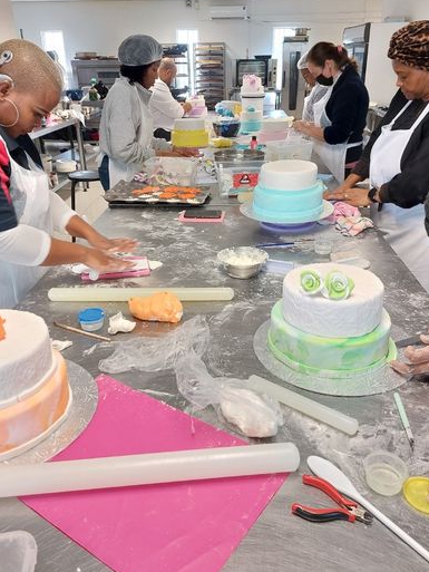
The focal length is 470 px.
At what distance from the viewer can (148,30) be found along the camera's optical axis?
36.7ft

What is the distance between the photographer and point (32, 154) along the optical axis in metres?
1.78

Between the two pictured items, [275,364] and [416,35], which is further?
[416,35]

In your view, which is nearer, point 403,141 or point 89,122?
point 403,141

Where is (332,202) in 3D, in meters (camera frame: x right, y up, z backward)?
(0.61, 0.43, -2.42)

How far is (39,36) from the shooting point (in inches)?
447

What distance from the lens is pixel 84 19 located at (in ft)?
36.3

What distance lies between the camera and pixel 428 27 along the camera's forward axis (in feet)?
6.32

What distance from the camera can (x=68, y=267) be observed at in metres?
1.72

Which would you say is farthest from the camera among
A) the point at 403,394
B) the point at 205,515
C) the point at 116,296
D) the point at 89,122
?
the point at 89,122

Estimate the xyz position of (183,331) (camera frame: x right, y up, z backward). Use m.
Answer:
(-0.09, -0.13, -1.30)

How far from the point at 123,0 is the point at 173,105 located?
8507mm

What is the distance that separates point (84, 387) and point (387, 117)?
219 centimetres

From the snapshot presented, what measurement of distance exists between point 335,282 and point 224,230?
111cm

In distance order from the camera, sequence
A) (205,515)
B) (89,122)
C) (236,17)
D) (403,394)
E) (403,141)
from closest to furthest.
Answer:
(205,515)
(403,394)
(403,141)
(89,122)
(236,17)

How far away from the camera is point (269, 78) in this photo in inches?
385

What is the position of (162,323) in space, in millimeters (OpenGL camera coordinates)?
(-152, -109, -1355)

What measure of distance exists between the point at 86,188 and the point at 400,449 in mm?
6082

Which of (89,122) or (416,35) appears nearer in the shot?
(416,35)

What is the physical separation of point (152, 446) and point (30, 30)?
13030 mm

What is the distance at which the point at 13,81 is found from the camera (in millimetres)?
1417

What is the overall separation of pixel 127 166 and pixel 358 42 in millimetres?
6467

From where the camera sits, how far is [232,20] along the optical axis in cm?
1113
